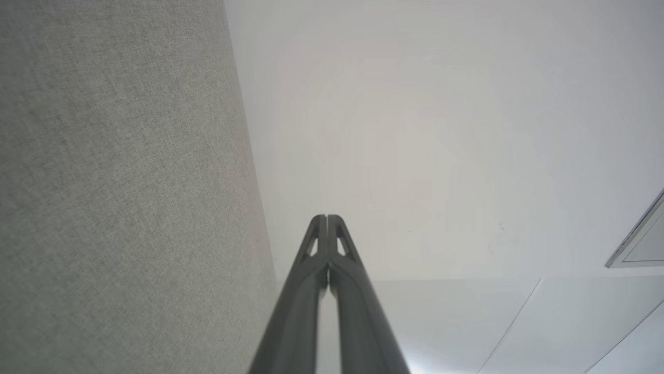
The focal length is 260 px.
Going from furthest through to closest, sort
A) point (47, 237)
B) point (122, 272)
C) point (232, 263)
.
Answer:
point (232, 263)
point (122, 272)
point (47, 237)

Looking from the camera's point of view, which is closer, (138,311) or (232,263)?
(138,311)

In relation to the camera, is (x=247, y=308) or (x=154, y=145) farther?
(x=247, y=308)

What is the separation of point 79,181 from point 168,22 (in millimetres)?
136

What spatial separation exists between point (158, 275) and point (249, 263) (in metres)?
0.158

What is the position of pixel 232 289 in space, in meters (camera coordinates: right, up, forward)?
(-0.105, -0.125, 0.279)

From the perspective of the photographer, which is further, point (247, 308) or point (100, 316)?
point (247, 308)

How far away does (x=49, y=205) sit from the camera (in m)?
0.109

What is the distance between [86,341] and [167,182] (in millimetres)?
102

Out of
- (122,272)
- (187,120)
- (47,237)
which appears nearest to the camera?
(47,237)

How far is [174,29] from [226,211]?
16.9cm

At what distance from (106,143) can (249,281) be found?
24.3 cm

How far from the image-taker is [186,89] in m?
0.205

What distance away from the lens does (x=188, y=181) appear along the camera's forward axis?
204mm

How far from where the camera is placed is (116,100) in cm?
14.2

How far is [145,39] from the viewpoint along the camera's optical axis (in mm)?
162

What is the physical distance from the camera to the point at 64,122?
114 mm

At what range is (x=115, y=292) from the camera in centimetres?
14.1

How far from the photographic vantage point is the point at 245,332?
0.311 metres

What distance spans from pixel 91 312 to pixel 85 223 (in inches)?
1.90

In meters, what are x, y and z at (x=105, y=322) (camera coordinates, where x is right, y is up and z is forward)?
(-0.124, -0.081, 0.134)

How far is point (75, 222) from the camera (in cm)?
12.0

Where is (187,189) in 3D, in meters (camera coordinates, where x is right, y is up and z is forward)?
(-0.113, -0.010, 0.203)
